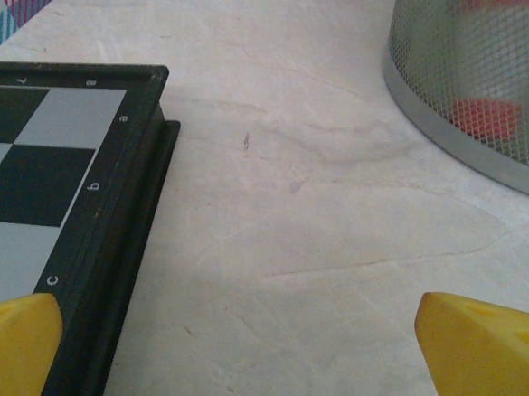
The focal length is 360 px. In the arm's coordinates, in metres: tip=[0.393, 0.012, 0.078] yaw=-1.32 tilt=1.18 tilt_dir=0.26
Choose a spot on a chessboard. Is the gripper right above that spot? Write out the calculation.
Chessboard: at (61, 147)
Going straight down, the gripper lands at: (239, 369)
Error right in the picture ~ -0.077 m
Error up in the picture ~ 0.080 m
Picture right, in the arm's axes = (cos(yaw), sin(yaw)) = (cos(-1.32), sin(-1.32)) = (0.248, -0.969)
Picture up, in the arm's axes = (-sin(yaw), cos(yaw)) = (0.969, 0.248)
Move = error right * picture right + error up * picture up = -0.077 * (0.248, -0.969) + 0.080 * (0.969, 0.248) = (0.058, 0.094) m
Target = tip + move = (0.393, 0.012) + (0.058, 0.094) = (0.451, 0.106) m
Distance to move = sqrt(0.058**2 + 0.094**2) = 0.110 m
Lined up (within 0.02 m)? 0.110 >= 0.02, so no
